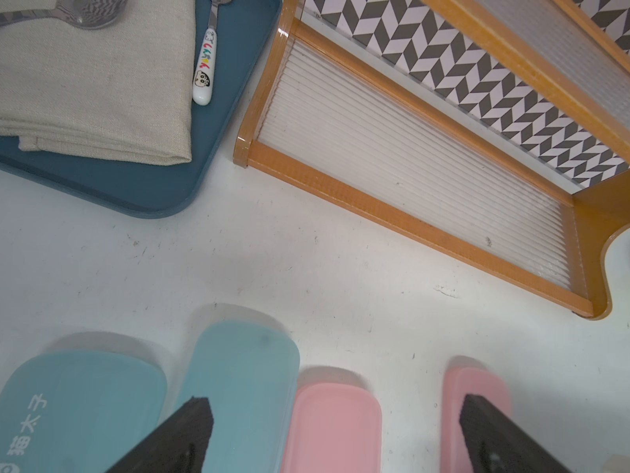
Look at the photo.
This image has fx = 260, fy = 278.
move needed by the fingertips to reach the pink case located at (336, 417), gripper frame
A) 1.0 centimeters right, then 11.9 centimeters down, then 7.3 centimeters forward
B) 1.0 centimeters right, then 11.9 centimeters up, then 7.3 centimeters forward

A

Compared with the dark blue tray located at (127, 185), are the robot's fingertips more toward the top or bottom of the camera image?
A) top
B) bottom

B

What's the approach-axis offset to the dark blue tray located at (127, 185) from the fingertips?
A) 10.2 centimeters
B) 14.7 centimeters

B

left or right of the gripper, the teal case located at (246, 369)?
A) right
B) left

B

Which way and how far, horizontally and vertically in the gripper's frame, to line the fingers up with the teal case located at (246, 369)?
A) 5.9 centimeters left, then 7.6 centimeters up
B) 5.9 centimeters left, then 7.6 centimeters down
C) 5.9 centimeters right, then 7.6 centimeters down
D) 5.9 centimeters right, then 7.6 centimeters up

B

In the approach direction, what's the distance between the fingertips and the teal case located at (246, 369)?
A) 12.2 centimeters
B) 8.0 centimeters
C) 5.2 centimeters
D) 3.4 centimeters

B

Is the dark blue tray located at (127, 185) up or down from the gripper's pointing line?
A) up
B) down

A

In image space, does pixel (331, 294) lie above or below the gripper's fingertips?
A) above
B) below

A

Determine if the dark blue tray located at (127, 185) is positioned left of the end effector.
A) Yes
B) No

A

